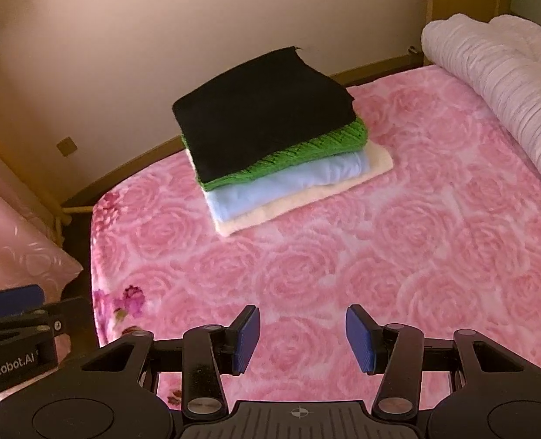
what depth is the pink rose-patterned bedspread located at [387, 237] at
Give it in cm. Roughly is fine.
51 cm
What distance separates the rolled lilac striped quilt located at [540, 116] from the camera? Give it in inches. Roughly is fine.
18 in
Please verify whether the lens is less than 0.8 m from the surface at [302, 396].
yes
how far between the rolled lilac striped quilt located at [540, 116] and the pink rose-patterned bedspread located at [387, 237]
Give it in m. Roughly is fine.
0.41 m
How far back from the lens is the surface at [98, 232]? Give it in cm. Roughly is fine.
64 cm
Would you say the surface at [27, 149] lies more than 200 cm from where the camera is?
no
